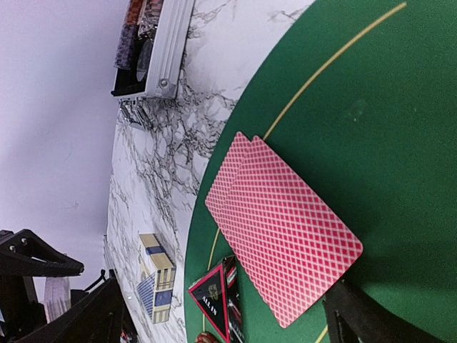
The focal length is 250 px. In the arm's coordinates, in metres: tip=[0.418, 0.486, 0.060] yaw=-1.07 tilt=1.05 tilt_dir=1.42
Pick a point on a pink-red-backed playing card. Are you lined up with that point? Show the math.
Pink-red-backed playing card: pixel (293, 246)
Where the gripper would land, going straight down: (279, 276)
Gap right in the image ~ 0.007 m
Gap up in the image ~ 0.018 m
Image right, in the arm's axes = (cos(yaw), sin(yaw)) = (cos(-1.07), sin(-1.07)) = (0.480, -0.877)
Image up, in the arm's axes = (-sin(yaw), cos(yaw)) = (0.877, 0.480)
Move = gap right * image right + gap up * image up = 0.007 * (0.480, -0.877) + 0.018 * (0.877, 0.480) = (0.019, 0.003) m
New position = tip + move = (0.418, 0.486) + (0.019, 0.003) = (0.437, 0.489) m
Length of the move = sqrt(0.019**2 + 0.003**2) = 0.019 m
Lined up (within 0.02 m)? 0.019 < 0.02, so yes
